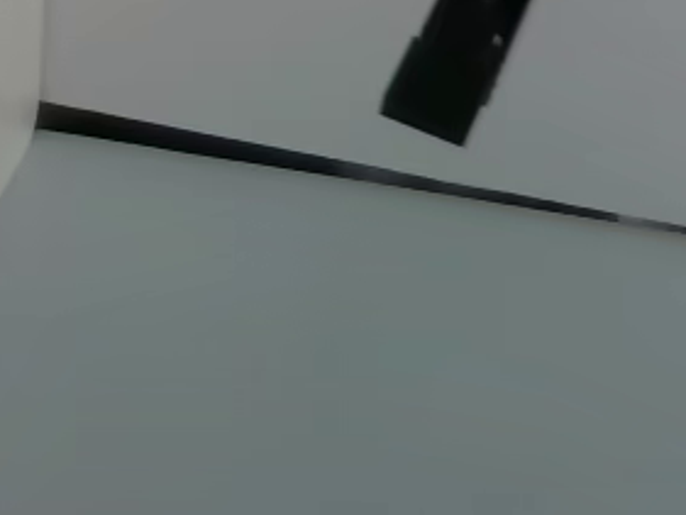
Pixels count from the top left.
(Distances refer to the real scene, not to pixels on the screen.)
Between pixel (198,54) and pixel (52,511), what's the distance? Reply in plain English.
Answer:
I'd say 12.8 inches.
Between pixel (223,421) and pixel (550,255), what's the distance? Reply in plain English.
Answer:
I'd say 9.7 inches.
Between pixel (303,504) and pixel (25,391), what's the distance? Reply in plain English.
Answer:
I'd say 5.6 inches.
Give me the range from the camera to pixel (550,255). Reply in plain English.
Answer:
Estimated at 33.2 inches.
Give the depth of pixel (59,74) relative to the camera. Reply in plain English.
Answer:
34.4 inches from the camera.
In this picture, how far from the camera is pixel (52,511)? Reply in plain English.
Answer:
That's 24.6 inches.
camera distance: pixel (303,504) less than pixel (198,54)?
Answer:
Yes.
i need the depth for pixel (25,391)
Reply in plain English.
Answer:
Its depth is about 27.1 inches.
